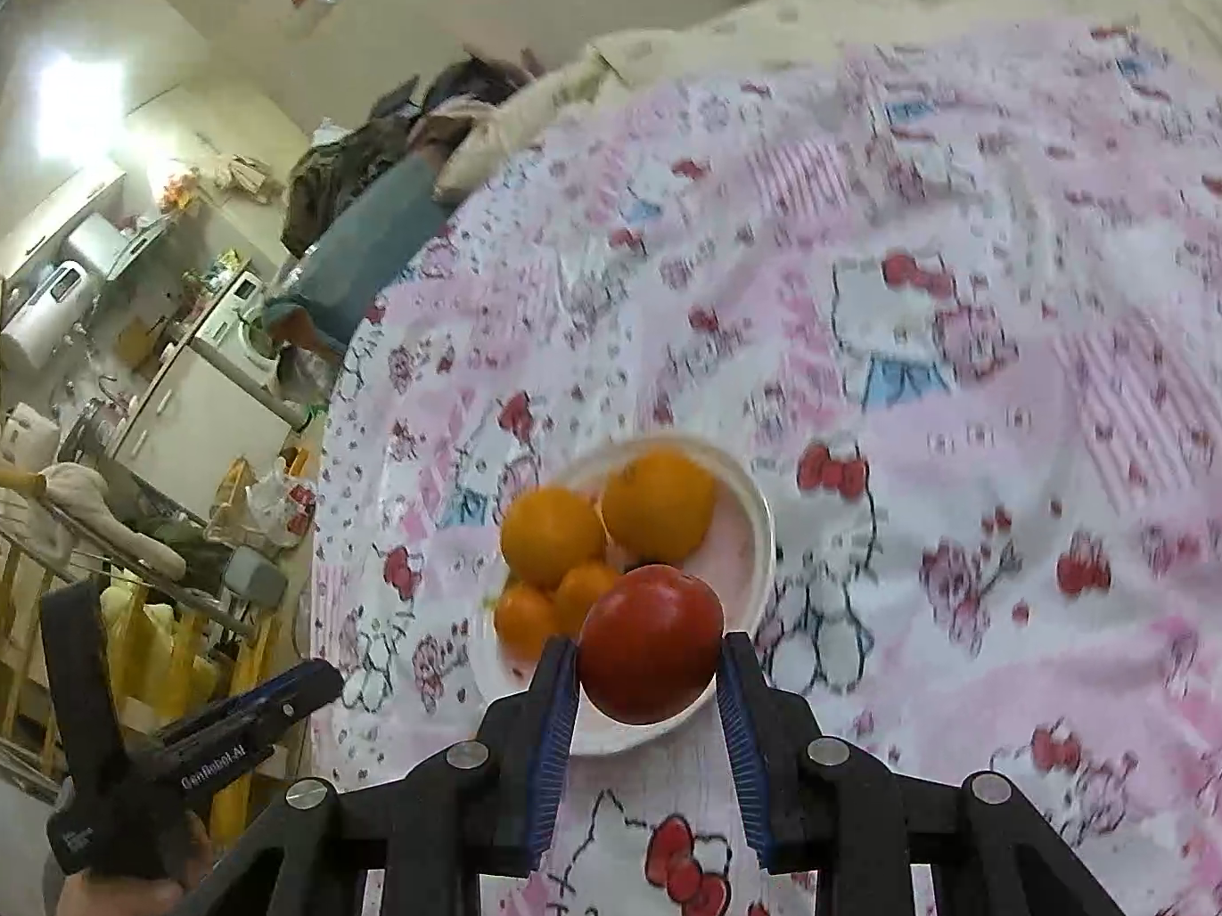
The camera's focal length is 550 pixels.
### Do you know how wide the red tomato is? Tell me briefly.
Approximately 1.5 inches.

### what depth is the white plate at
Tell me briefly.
Looks like 11.0 inches.

